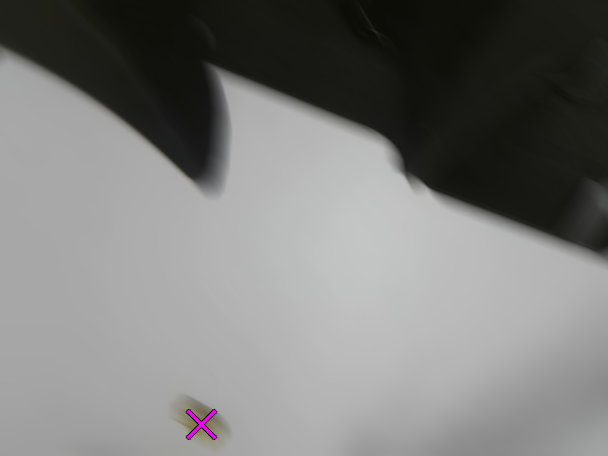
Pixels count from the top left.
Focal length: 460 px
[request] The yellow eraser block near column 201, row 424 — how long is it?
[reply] 3.5 centimetres
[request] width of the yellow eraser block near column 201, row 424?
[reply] 2.4 centimetres
